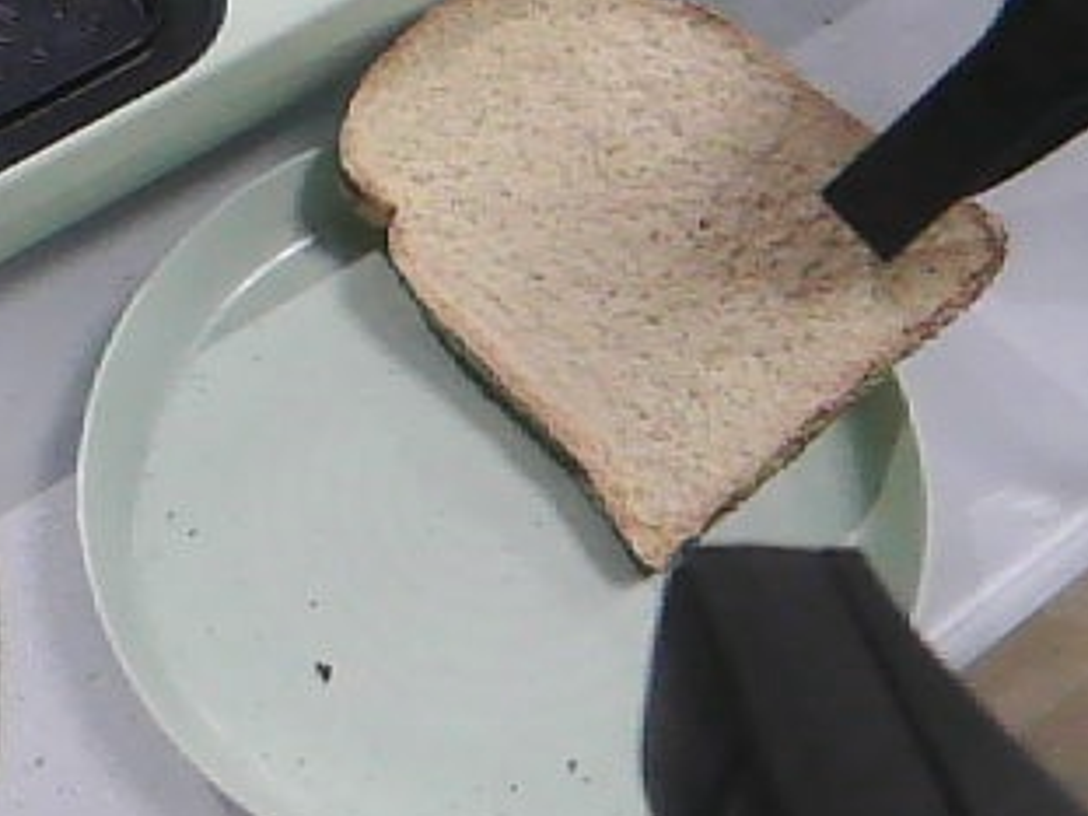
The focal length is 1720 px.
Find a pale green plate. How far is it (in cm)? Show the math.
Location: (334, 614)
Edge pixels: (177, 741), (548, 453)
Apparent span = √((548 − 177)² + (741 − 453)²) = 470 px
Actual span ≈ 10.9 cm
Depth = focal length × actual span / apparent span = 1720 × 10.9 / 470 = 39.9 cm
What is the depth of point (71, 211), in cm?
40.4
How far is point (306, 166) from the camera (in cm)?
42.4
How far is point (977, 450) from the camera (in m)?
0.404
